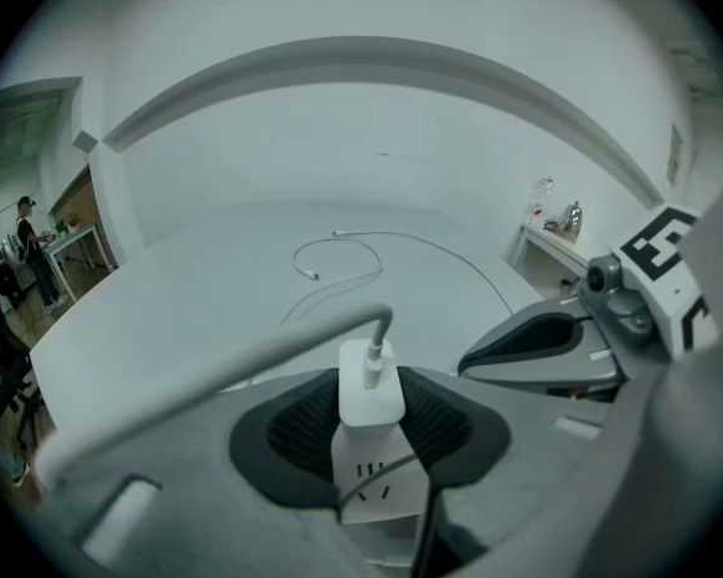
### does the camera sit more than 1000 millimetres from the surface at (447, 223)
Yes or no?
No.

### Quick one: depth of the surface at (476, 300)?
Around 27.3 centimetres.

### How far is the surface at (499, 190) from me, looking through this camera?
Around 79.4 centimetres.

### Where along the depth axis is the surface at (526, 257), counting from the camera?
Around 96.0 centimetres.

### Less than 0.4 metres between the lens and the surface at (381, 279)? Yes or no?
Yes.

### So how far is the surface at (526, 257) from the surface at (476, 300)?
Around 113.9 centimetres.

